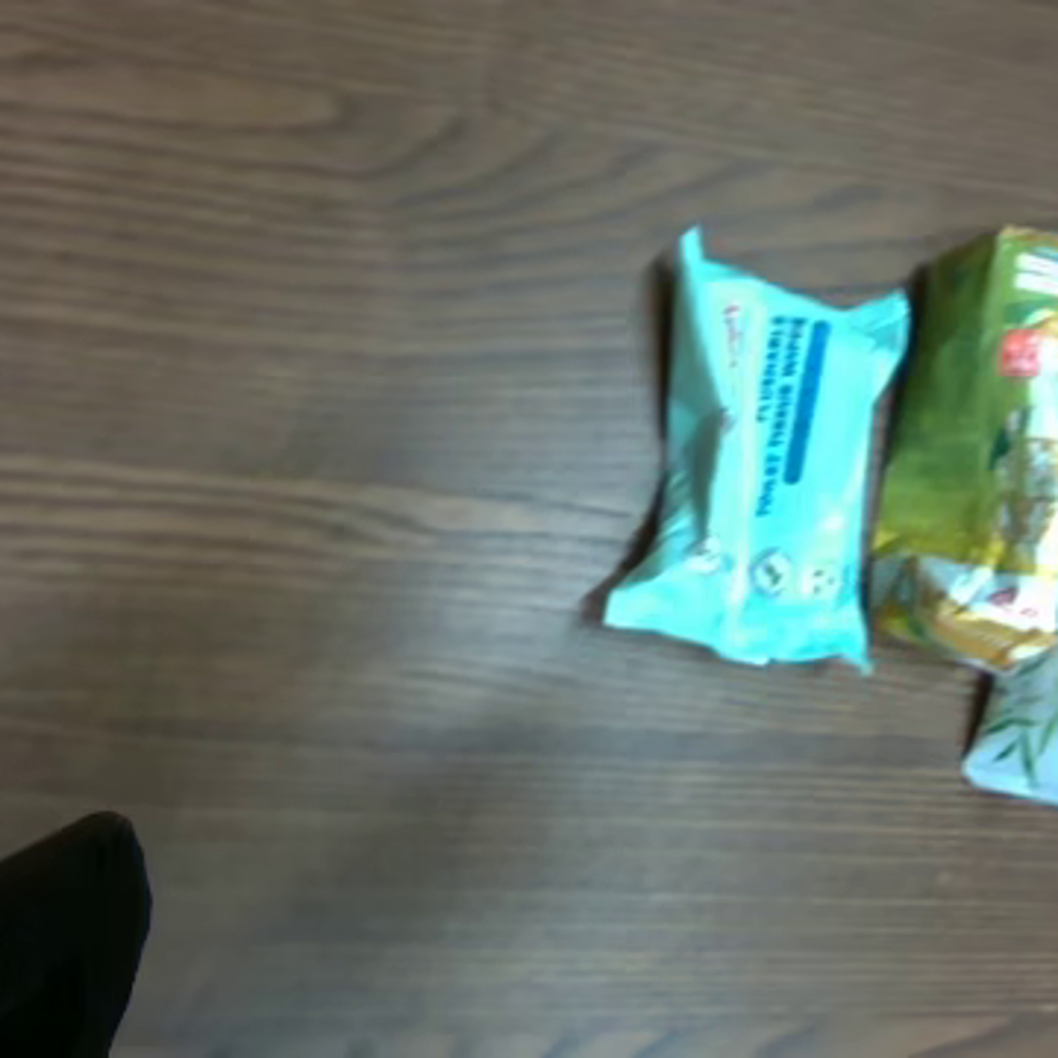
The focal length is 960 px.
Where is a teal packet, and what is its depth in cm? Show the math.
Pixel: (747, 577)
Edge pixels: (731, 659), (805, 297)
Size in the image = √((805 − 731)² + (659 − 297)²) = 369 px
Real size ≈ 11.1 cm
Depth = focal length × real size ÷ size in the image = 960 × 11.1 ÷ 369 = 28.9 cm
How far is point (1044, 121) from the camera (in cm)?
35.4
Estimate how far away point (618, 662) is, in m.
0.300
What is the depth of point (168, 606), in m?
0.275
